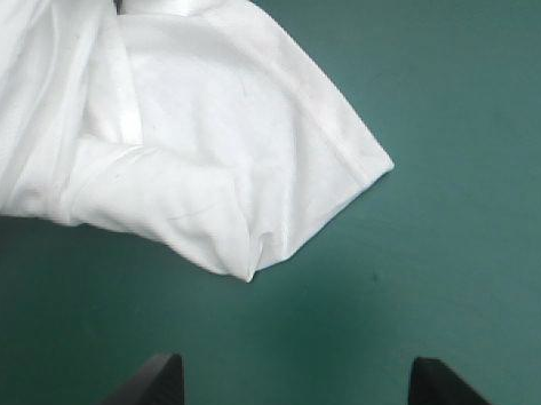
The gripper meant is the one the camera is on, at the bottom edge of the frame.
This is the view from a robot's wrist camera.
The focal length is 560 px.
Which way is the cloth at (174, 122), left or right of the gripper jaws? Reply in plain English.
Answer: Aligning the TCP with the cloth at (174, 122) requires a shift to the left.
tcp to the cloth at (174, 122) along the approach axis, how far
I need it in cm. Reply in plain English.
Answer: Measured along the approach axis, the fingertips are short of the cloth at (174, 122) by 19.8cm.
